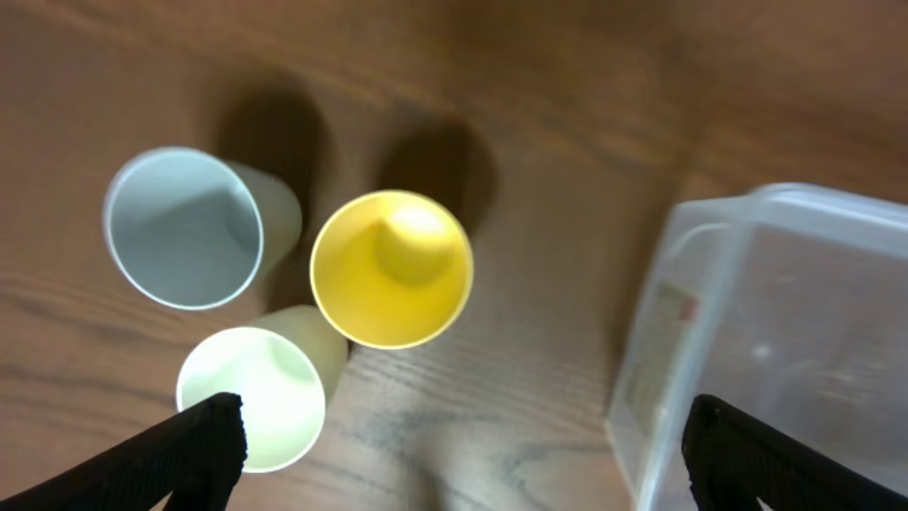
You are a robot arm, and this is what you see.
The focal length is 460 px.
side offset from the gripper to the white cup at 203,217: Left: 15.6 centimetres.
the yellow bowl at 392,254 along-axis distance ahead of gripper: 20.0 centimetres.
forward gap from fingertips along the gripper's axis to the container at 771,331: 18.0 centimetres.
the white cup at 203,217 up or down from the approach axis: Down.
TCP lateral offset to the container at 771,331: Right: 20.9 centimetres.
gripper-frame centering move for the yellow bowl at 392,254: Left: 4.2 centimetres, then down: 5.8 centimetres.
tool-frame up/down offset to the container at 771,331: Down: 10.5 centimetres.
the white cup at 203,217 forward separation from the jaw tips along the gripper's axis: 19.4 centimetres.
